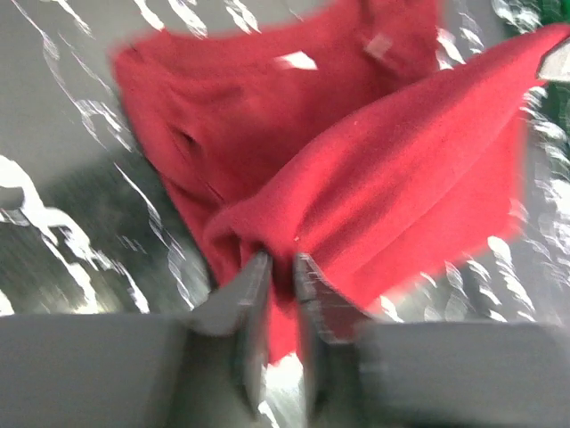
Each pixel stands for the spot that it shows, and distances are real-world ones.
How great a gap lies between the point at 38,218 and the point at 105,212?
3.4cm

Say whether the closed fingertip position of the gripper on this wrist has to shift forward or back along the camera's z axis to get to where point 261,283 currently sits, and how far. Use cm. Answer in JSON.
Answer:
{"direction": "back", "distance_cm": 4.2}

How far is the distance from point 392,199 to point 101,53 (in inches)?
7.42

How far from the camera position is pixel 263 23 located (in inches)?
9.63

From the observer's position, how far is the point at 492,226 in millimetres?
340

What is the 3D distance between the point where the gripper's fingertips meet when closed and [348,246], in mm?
37

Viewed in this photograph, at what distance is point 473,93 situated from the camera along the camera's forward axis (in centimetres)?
17.7

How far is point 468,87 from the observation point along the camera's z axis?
0.579 ft

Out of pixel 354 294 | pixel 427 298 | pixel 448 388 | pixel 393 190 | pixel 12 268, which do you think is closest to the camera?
pixel 448 388

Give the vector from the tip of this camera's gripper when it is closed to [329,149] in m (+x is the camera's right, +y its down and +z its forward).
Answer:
(0.022, -0.051, 0.011)

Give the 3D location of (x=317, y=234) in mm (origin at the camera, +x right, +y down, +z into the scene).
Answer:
(14, 8, 156)

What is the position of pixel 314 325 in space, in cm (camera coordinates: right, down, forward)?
(0.6, 2.4, 7.6)

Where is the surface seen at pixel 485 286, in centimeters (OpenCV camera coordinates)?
(20.0, 6.9, 34.4)

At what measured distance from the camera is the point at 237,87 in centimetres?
23.5

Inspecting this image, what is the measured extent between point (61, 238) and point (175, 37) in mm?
143

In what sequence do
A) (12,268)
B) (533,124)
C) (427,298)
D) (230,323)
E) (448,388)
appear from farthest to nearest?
(533,124), (427,298), (12,268), (230,323), (448,388)

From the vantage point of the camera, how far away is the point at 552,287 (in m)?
0.388

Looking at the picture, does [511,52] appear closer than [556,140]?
Yes

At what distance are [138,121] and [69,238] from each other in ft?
0.265

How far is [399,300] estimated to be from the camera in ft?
0.987

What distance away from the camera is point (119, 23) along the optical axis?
20.9 cm

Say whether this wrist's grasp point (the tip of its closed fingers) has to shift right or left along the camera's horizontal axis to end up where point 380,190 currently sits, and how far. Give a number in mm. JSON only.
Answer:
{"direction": "right", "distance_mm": 48}

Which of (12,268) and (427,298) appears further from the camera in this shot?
(427,298)

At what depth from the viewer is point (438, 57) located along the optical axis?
0.305 meters

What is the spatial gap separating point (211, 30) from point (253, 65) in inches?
1.37

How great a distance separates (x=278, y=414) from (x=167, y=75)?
0.250m

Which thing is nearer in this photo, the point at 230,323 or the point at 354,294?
the point at 230,323
